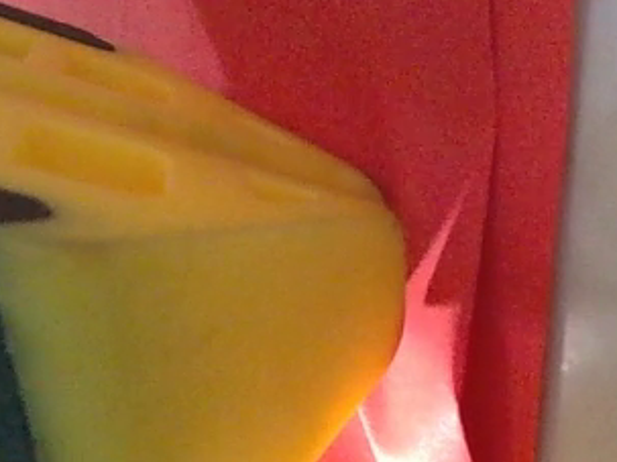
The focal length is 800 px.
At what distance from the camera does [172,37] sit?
0.318ft

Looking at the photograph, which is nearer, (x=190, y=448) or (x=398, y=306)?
(x=190, y=448)

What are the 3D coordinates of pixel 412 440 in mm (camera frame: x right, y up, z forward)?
(11, -22, 83)

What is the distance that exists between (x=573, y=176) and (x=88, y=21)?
69mm

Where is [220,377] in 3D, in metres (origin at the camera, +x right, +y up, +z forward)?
(-0.006, -0.010, 0.056)

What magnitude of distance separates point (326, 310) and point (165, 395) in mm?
18

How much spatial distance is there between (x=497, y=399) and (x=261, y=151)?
3.3 cm

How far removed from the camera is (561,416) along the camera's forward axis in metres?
0.072

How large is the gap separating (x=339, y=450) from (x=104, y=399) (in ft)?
0.160

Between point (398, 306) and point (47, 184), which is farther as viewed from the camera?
point (398, 306)

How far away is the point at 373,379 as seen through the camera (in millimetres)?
74

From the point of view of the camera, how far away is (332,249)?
65mm

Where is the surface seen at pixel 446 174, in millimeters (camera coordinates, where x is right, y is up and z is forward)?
(13, 5, 73)

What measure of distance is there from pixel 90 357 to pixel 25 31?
48mm

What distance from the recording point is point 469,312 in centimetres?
7.5

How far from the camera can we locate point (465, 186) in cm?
7.2

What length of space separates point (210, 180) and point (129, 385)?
0.019 meters

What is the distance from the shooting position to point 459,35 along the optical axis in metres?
0.069

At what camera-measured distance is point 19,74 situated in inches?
2.85

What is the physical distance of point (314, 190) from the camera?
6.9cm
